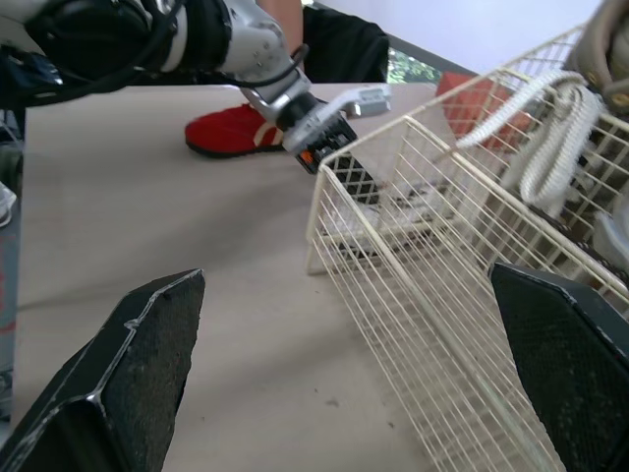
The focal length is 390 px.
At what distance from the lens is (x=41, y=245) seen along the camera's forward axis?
0.308 m

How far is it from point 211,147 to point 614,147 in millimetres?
368

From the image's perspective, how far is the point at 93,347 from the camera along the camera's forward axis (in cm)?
6.3

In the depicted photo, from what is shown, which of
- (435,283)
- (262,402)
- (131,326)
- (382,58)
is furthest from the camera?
(382,58)

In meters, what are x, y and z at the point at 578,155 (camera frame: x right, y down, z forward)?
(0.152, -0.047, 0.217)

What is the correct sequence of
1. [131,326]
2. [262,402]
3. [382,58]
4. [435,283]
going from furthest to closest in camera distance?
[382,58] > [435,283] > [262,402] > [131,326]

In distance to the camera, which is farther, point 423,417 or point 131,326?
point 423,417

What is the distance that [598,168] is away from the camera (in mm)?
219

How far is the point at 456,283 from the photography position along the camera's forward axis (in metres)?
0.334

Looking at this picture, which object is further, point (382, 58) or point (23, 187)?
point (382, 58)

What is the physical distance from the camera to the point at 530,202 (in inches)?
8.77

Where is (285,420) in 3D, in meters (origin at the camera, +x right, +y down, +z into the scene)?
(-0.017, 0.111, 0.233)

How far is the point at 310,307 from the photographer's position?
0.986 ft

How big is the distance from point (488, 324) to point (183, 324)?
27.8 cm

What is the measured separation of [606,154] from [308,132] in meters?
0.229

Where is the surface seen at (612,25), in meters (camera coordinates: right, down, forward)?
(0.166, -0.118, 0.210)

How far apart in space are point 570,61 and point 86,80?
0.999ft

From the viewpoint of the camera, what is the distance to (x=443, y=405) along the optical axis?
24.9 centimetres

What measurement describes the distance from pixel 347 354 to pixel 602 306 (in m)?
0.218

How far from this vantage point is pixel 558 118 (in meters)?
0.219

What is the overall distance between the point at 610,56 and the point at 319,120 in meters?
0.216

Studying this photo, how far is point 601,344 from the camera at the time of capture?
0.206ft
